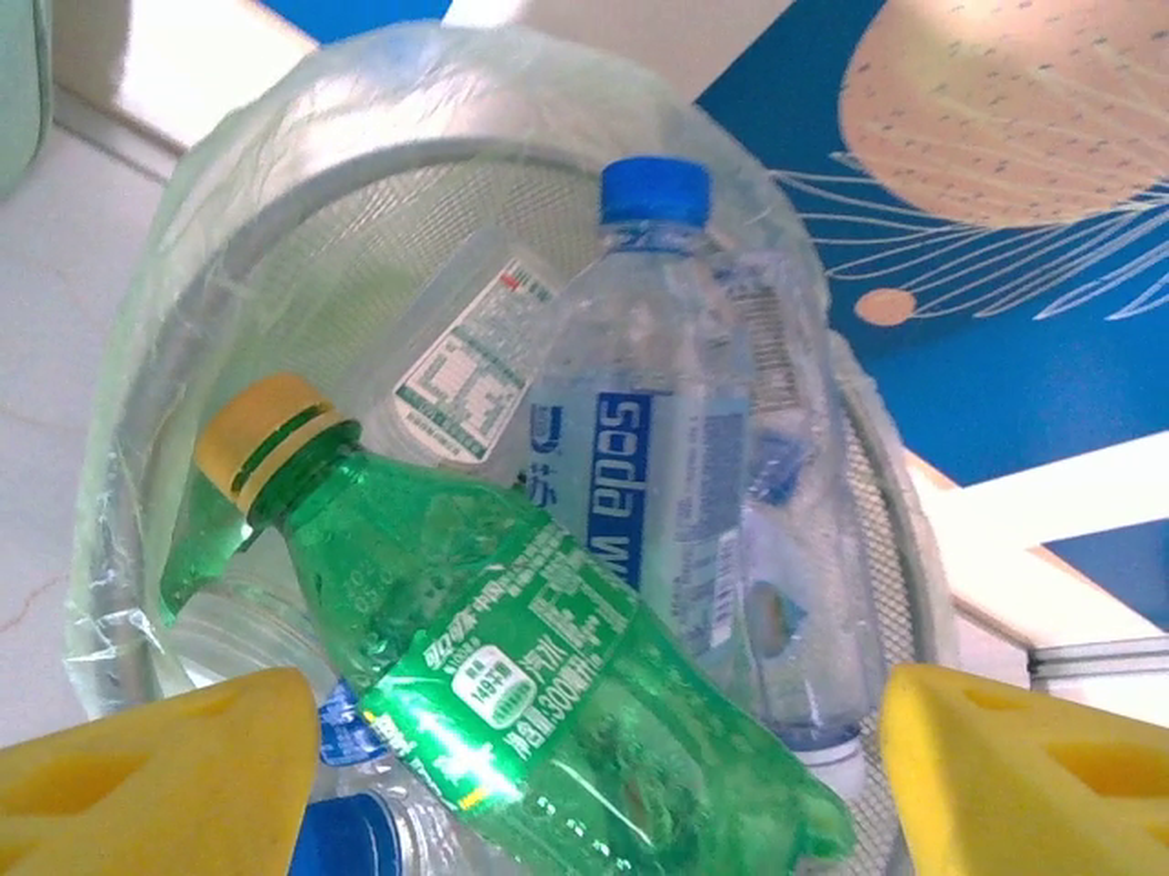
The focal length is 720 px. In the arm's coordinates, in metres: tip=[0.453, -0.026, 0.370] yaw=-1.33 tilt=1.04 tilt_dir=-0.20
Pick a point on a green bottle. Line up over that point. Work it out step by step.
Green bottle: pixel (547, 676)
Spot straight below the gripper: (434, 727)
Gap right in the image ≈ 0.017 m
Gap up in the image ≈ 0.009 m
Image right, in the arm's axes = (cos(yaw), sin(yaw)) = (cos(-1.33), sin(-1.33)) = (0.238, -0.971)
Image up, in the arm's axes = (-sin(yaw), cos(yaw)) = (0.971, 0.238)
Move = gap right × image right + gap up × image up = 0.017 × (0.238, -0.971) + 0.009 × (0.971, 0.238) = (0.013, -0.014) m
Target = tip + move = (0.453, -0.026) + (0.013, -0.014) = (0.466, -0.040) m
Distance to move = √(0.013² + (-0.014)²) = 0.019 m
Lined up already (within 0.02 m)? 0.019 < 0.02, so yes
